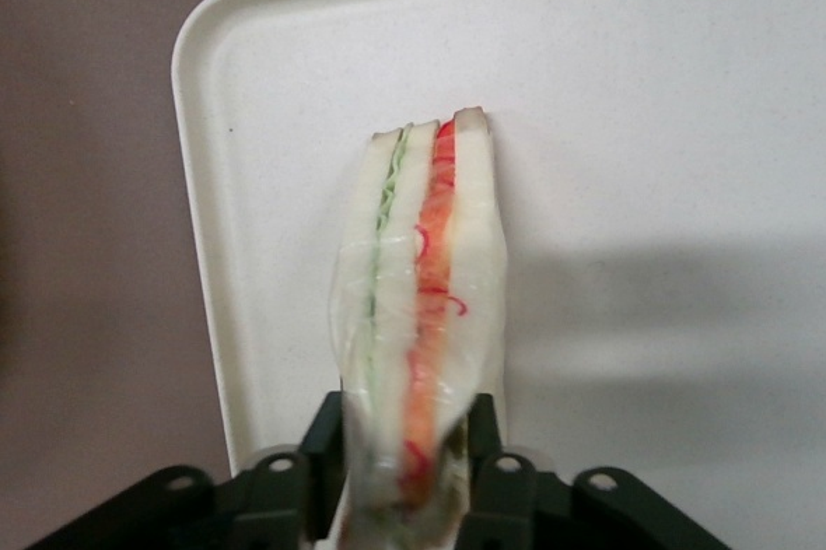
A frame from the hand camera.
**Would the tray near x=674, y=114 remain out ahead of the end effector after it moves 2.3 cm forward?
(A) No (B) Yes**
(B) Yes

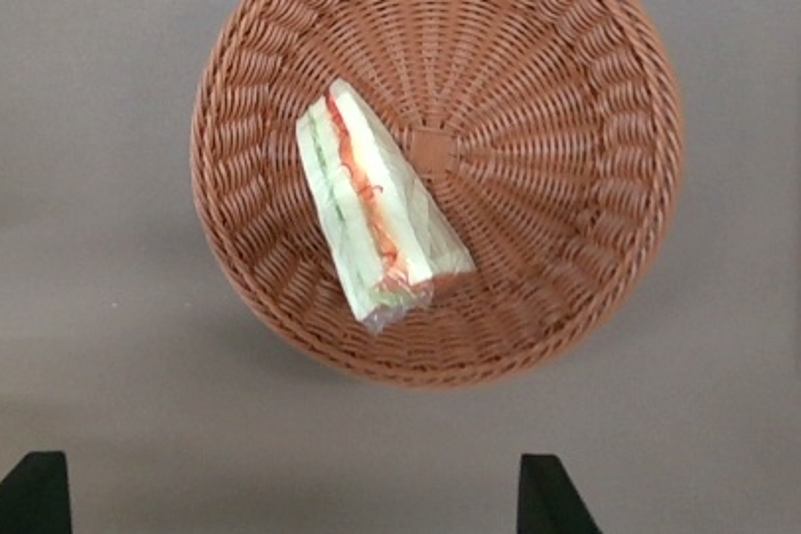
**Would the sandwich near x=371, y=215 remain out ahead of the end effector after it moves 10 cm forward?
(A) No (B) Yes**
(B) Yes

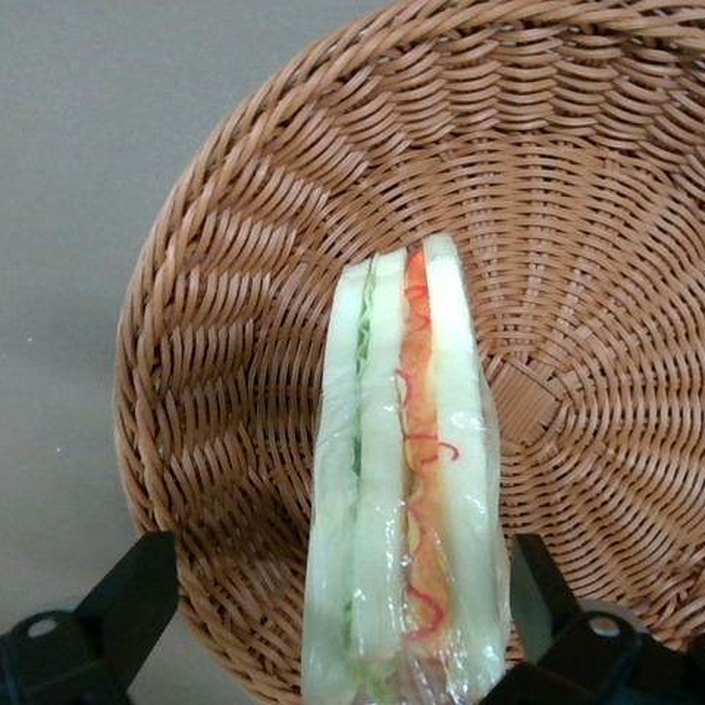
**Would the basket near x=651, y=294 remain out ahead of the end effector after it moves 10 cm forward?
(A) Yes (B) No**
(B) No

